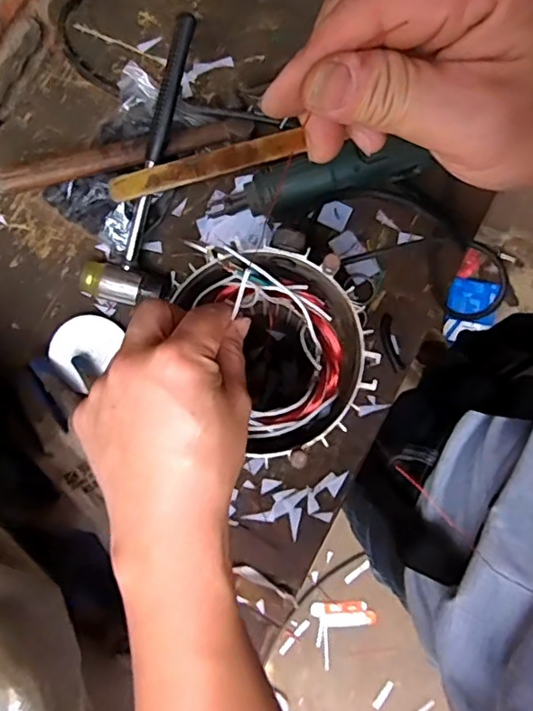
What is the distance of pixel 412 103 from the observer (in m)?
0.17

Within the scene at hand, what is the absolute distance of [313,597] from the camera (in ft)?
4.51

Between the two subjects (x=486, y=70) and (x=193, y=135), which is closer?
(x=486, y=70)

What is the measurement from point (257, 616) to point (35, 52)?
75.3 centimetres

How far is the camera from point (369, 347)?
0.56m

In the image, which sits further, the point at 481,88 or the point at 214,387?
the point at 214,387

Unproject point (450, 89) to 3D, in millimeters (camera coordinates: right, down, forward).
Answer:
(57, -82, 172)

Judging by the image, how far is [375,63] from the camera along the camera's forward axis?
0.17m

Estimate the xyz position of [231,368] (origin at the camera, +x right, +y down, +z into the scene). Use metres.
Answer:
(-0.019, 0.006, 0.309)

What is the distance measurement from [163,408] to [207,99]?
40.6 cm

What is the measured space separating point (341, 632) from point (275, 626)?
92.1 centimetres

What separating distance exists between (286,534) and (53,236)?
354 mm

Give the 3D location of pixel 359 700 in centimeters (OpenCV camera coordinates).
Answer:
(19.4, 72.6, 132.6)

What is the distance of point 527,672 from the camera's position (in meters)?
0.30

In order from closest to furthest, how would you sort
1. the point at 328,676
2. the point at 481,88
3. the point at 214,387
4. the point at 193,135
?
the point at 481,88
the point at 214,387
the point at 193,135
the point at 328,676

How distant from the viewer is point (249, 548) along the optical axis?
0.53 metres

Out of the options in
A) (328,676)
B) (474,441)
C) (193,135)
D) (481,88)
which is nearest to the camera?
(481,88)

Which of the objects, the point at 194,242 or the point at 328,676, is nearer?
the point at 194,242

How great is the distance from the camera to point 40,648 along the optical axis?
0.32 m

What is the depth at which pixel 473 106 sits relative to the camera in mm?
170

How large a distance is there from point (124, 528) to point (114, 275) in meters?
0.29

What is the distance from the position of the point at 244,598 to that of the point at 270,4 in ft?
1.90

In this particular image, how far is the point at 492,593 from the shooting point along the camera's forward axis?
13.13 inches
